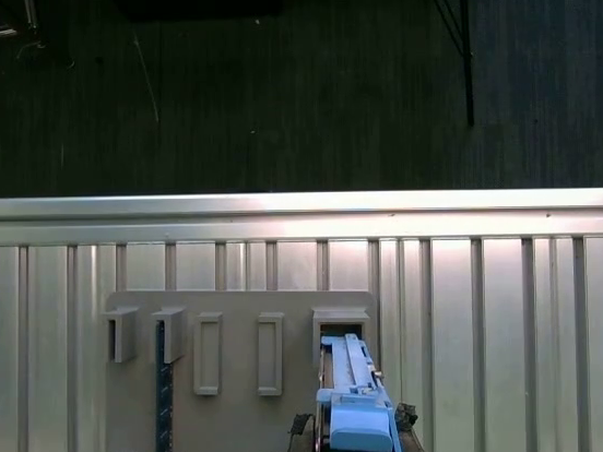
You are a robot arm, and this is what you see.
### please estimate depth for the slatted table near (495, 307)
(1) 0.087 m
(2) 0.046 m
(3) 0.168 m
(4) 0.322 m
4

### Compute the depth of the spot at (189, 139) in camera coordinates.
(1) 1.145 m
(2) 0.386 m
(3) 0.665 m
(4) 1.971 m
1

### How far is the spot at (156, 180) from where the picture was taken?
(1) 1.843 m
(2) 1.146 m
2

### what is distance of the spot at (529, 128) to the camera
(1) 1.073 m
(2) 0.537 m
1

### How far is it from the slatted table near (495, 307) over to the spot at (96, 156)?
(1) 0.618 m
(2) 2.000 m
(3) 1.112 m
3

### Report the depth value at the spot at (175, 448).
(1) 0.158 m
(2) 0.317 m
2

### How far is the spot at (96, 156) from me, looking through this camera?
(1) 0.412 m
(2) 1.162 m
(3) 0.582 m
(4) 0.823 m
2

